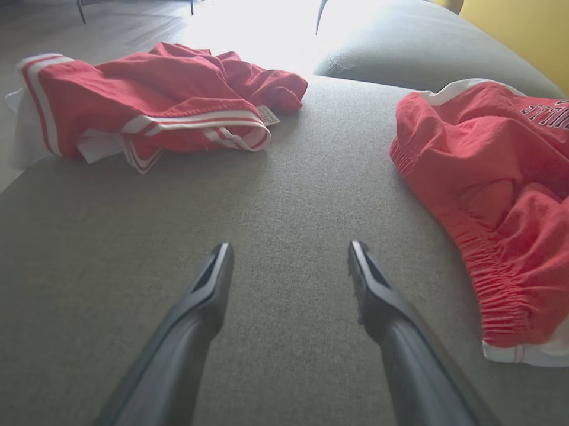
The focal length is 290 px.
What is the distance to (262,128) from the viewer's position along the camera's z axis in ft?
0.775

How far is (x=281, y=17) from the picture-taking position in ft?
7.683

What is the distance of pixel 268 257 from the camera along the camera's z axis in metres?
0.174

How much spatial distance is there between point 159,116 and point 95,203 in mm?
74

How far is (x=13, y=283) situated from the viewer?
15.7cm

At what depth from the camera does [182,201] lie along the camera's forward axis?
20.0 cm

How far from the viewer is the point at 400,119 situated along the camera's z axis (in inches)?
9.25

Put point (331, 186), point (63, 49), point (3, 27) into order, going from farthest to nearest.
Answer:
point (3, 27) → point (63, 49) → point (331, 186)

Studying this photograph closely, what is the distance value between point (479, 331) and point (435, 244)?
0.058 meters

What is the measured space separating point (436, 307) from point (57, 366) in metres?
0.196

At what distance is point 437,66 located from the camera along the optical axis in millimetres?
567

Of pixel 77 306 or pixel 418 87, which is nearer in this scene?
pixel 77 306

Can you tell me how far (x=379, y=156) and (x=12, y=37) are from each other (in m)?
2.079

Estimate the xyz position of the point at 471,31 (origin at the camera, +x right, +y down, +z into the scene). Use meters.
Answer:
(0.565, -0.552, 0.864)

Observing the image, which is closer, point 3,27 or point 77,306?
point 77,306

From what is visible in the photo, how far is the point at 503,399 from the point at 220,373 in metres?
0.141

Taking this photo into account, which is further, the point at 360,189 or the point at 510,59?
the point at 510,59

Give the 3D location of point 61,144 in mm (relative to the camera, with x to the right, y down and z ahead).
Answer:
(-163, -50, 211)

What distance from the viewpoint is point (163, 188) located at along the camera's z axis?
0.683 ft

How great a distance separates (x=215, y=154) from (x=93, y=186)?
0.090 m

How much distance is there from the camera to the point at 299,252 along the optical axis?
0.583 ft

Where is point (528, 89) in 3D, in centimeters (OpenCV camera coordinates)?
(48.9, -25.0, 56.3)

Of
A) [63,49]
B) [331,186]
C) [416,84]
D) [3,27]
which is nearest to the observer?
[331,186]
